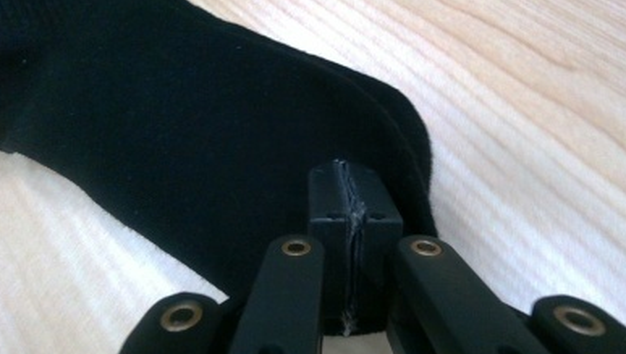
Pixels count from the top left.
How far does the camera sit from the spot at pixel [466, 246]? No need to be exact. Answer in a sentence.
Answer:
Looking through the camera, the spot at pixel [466, 246] is about 4 in away.
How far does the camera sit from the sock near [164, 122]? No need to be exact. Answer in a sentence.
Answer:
Looking through the camera, the sock near [164, 122] is about 5 in away.
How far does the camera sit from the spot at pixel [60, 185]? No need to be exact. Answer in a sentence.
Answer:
Looking through the camera, the spot at pixel [60, 185] is about 4 in away.
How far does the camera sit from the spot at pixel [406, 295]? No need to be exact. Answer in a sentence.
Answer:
Looking through the camera, the spot at pixel [406, 295] is about 3 in away.
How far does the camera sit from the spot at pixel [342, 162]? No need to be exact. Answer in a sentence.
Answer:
Looking through the camera, the spot at pixel [342, 162] is about 4 in away.
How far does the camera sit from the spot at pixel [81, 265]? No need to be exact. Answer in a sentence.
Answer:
Looking through the camera, the spot at pixel [81, 265] is about 5 in away.
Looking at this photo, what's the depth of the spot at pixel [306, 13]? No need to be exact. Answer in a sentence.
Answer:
Seen from the camera, the spot at pixel [306, 13] lies at a depth of 6 in.
